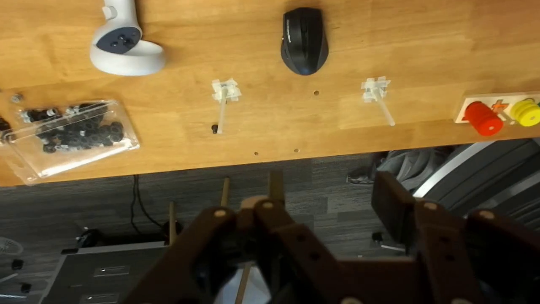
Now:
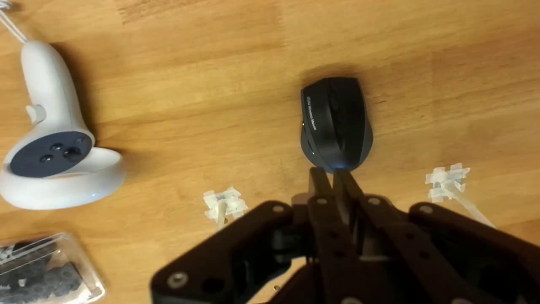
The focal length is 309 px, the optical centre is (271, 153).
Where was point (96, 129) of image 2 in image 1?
[143, 27]
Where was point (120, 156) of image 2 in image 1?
[161, 48]
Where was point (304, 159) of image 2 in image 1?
[281, 63]
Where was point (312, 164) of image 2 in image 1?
[286, 67]
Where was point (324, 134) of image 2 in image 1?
[295, 47]
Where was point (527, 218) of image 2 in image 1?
[424, 119]
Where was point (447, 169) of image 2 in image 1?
[375, 79]
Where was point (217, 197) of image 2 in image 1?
[221, 85]
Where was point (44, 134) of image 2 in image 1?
[116, 27]
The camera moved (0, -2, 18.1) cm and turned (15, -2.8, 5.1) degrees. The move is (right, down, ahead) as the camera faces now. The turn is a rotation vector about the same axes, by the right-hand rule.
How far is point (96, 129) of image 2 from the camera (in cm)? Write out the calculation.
In image 1: (143, 27)
Lens distortion: small
With the camera's turn undone = (143, 27) rotated by (-15, 2.8, -5.1) degrees = (161, 125)
Shift in x = 161 - 96 = 65 px
Pixels from centre = 161 - 271 = -110 px
Depth = (focal length · move right - pixels from centre · move ahead) / shift = (309 · 0 - (-110) · 18.1) / 65 = (0 - (-1991)) / 65 = 1991 / 65 = 30.6 cm
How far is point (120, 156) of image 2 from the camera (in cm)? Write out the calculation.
In image 1: (161, 48)
Lens distortion: small
With the camera's turn undone = (161, 48) rotated by (-15, 2.8, -5.1) degrees = (178, 142)
Shift in x = 178 - 120 = 58 px
Pixels from centre = 178 - 271 = -93 px
Depth = (focal length · move right - pixels from centre · move ahead) / shift = (309 · 0 - (-93) · 18.1) / 58 = (0 - (-1683.3)) / 58 = 1683.3 / 58 = 29.0 cm
